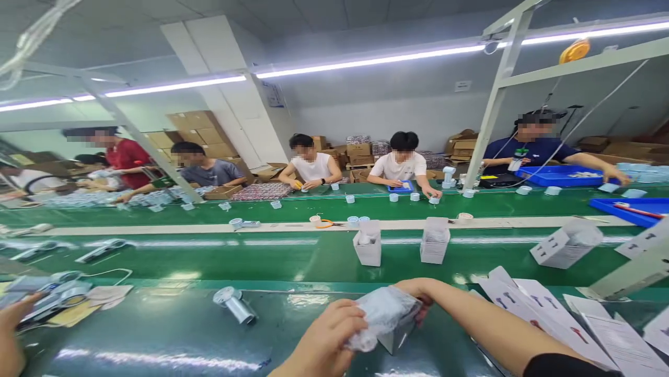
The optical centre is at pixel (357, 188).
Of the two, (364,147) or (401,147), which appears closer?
(401,147)

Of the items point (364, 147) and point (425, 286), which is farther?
point (364, 147)

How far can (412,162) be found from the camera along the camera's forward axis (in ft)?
4.554

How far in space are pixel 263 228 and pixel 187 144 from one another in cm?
149.5

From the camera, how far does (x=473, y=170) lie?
1.023m

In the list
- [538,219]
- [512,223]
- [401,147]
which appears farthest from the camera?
[401,147]

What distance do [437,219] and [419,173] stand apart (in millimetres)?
872

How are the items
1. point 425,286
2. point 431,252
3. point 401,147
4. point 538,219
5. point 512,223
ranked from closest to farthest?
point 425,286 < point 431,252 < point 538,219 < point 512,223 < point 401,147

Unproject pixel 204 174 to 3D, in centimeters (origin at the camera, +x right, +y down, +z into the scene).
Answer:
(-169.9, -20.0, 184.0)

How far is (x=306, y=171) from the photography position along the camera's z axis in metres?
1.638

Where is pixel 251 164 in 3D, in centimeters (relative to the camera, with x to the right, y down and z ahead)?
(-254.5, -76.1, 400.6)

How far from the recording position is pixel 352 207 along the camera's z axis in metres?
1.132

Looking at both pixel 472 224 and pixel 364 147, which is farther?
pixel 364 147

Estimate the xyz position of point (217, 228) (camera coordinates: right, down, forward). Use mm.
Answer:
(-823, 316, 975)

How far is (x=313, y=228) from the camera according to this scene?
91.0 cm

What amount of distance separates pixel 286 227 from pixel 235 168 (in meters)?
1.415

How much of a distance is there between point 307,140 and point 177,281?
1.181 m

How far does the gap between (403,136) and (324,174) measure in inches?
32.03

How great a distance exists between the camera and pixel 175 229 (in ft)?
3.142

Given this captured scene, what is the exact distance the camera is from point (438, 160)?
3.580 meters

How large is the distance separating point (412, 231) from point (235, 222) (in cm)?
98.7

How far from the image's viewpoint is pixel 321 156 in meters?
1.528

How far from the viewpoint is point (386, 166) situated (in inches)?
58.33
